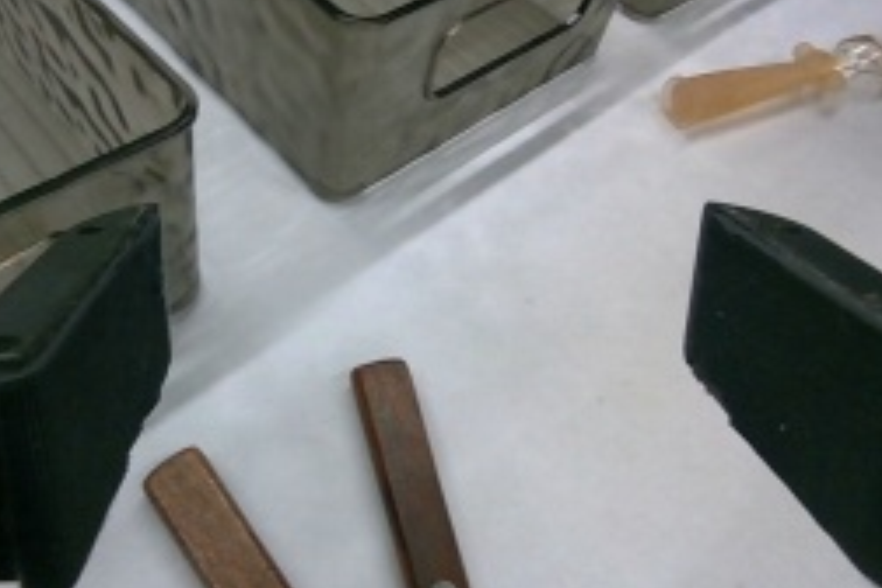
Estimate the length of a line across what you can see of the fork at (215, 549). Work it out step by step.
Physical size ≈ 1.5 cm
Opposite edges: (190, 565), (249, 528)
Apparent size = √((249 − 190)² + (565 − 528)²) = 70 px
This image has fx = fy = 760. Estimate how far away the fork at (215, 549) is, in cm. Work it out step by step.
Depth = focal length × physical size ÷ apparent size = 760 × 1.5 ÷ 70 = 16.3 cm
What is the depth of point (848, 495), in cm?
7.3
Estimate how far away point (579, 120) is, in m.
0.29
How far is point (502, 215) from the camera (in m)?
0.26
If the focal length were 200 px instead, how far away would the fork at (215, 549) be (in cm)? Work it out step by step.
Depth = focal length × physical size ÷ apparent size = 200 × 1.5 ÷ 70 = 4.3 cm
